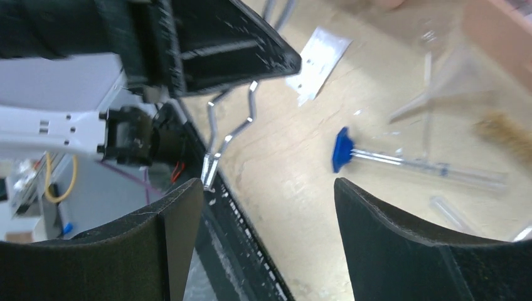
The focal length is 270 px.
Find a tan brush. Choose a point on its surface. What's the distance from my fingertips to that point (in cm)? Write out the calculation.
Where the fingertips would meet: pixel (268, 182), depth ≈ 15.0 cm
Tan brush: pixel (497, 128), depth ≈ 27.9 cm
Ahead = object depth − fingertip depth = 27.9 − 15.0 = 12.9 cm
Right of the fingertips ≈ 23.6 cm
Down from the fingertips ≈ -4.3 cm
Distance = √(ahead² + right² + down²) = √(12.9² + 23.6² + (-4.3)²) = 27.2 cm
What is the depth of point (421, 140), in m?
0.31
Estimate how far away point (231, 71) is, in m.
0.17
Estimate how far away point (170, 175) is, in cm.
52.1
